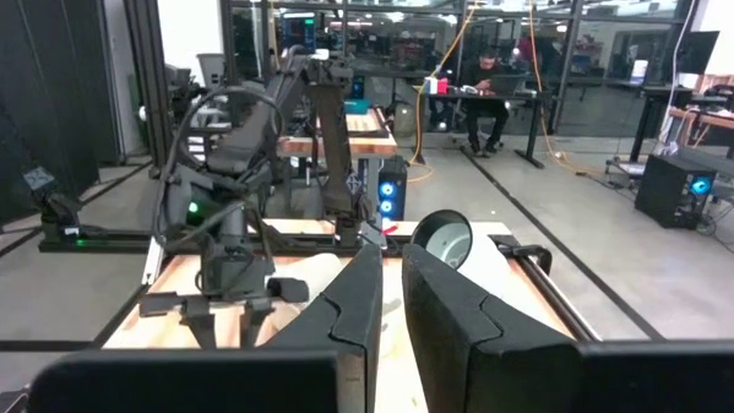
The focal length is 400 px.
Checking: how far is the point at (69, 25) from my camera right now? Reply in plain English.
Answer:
The distance from the camera to the point at (69, 25) is 2.88 m.
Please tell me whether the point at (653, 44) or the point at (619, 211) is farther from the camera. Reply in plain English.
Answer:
Out of the point at (653, 44) and the point at (619, 211), the one further from the camera is the point at (653, 44).
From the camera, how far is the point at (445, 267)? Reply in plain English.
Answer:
The range from the camera to the point at (445, 267) is 0.09 m.
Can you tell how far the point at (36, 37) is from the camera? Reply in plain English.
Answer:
Relative to the camera, the point at (36, 37) sits at a depth of 2.61 m.
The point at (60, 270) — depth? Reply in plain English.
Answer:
The estimated depth of the point at (60, 270) from the camera is 2.03 m.
